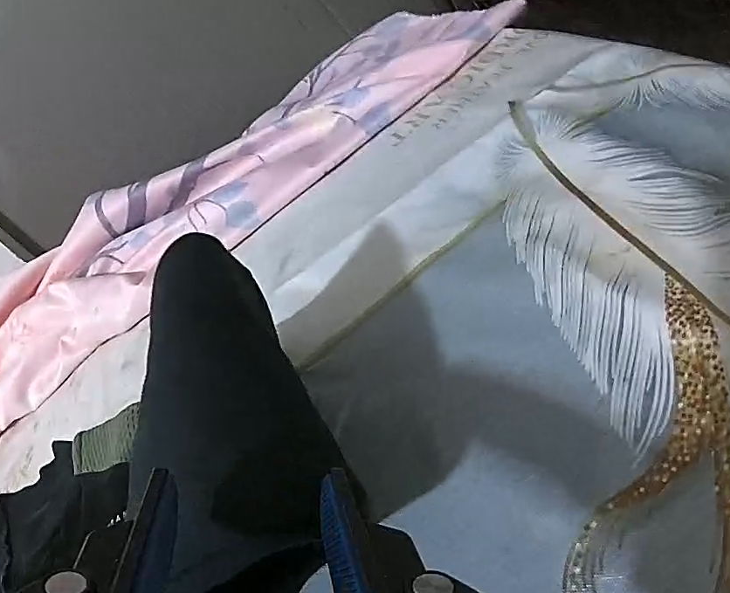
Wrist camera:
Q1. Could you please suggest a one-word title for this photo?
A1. Bedding

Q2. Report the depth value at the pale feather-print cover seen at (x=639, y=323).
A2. 17.2cm

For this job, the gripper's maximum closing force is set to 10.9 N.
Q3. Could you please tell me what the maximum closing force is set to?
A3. The maximum closing force is set to 10.9 N.

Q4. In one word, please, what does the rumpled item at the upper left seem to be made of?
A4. Fabric

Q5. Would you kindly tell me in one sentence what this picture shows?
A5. Two gripper jaws and a dark rounded shape appear over a pale cover printed with white feathers and gold accents, with a crumpled pink floral sheet along its far edge.

